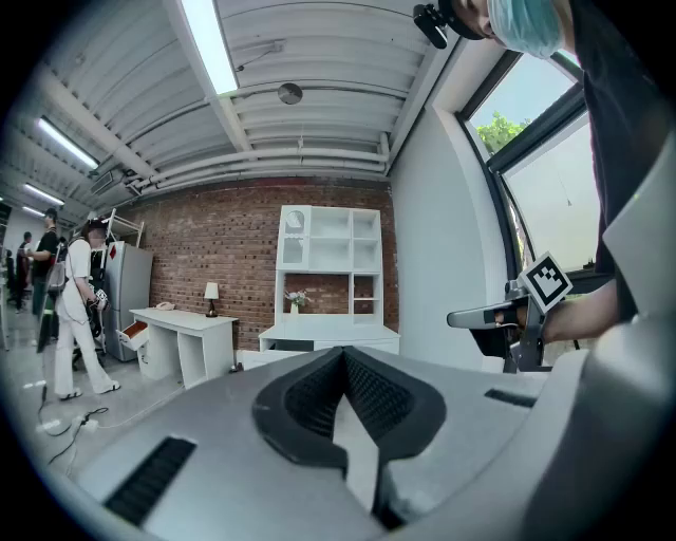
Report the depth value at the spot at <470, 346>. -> 78.1 cm
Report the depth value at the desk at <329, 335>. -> 114.4 cm
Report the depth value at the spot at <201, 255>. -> 165.0 cm
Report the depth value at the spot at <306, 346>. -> 131.9 cm
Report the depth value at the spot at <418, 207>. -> 141.9 cm
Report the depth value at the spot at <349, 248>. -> 160.7 cm
